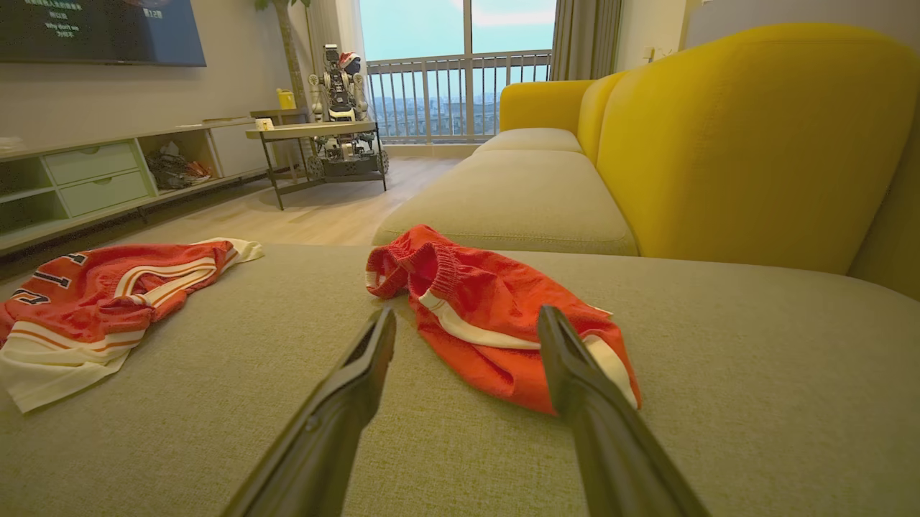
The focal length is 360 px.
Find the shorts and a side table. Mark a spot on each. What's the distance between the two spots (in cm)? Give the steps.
Shorts: pixel (489, 323), depth ≈ 29.0 cm
Side table: pixel (316, 133), depth ≈ 211.4 cm
Gap across the image ≈ 131.0 cm
Depth gap = 211.4 − 29.0 = 182.4 cm
Distance = √(gap across the image² + depth gap²) = √(131.0² + 182.4²) = 224.6 cm
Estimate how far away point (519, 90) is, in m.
2.710
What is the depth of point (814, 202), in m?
0.521
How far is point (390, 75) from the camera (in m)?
3.968
